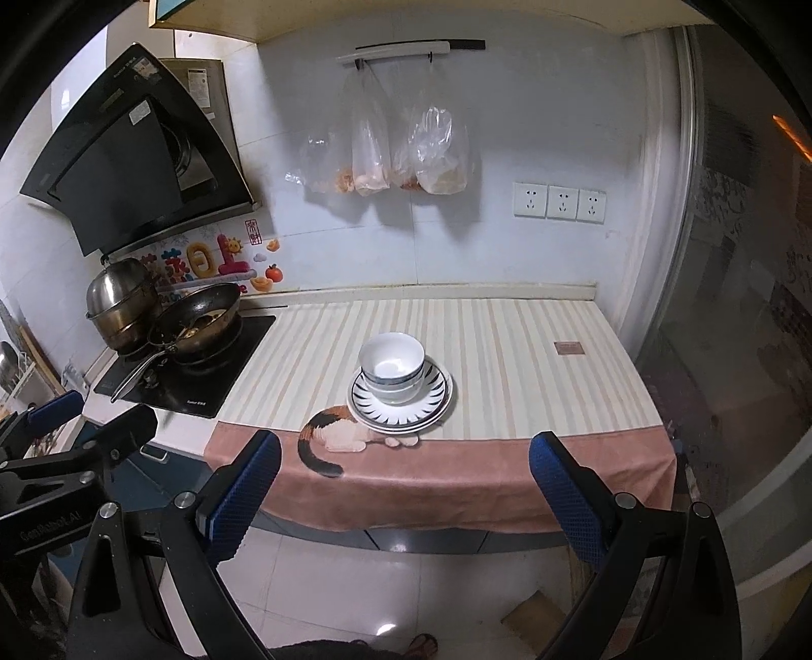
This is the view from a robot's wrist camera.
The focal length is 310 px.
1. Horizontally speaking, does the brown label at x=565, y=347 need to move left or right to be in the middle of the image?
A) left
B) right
A) left
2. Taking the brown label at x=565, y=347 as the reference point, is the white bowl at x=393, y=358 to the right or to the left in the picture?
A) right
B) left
B) left
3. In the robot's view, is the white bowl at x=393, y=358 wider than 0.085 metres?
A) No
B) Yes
B) Yes
